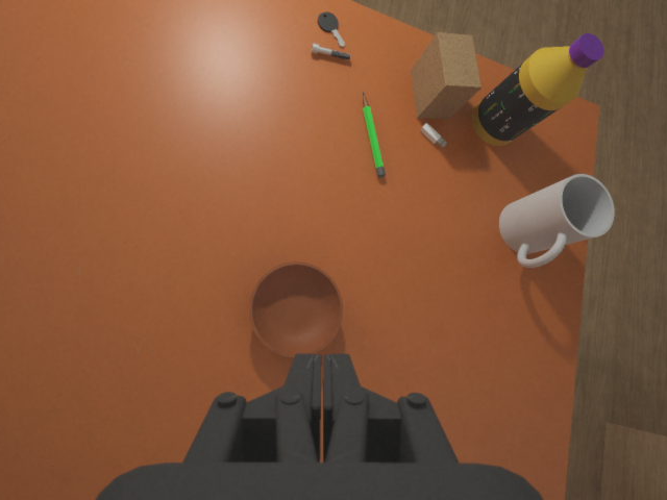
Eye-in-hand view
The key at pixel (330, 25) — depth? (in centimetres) 52.5 cm
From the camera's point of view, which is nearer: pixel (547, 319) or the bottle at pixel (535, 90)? the bottle at pixel (535, 90)
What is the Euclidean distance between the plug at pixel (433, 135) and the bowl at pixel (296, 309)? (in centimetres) 28.1 cm
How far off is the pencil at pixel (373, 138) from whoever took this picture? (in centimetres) 50.3 cm
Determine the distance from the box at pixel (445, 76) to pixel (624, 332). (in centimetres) 149.9 cm
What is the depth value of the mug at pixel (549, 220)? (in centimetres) 45.6 cm
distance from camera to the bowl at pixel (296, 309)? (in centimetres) 44.5 cm
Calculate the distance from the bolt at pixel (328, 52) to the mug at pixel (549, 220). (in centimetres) 33.0 cm
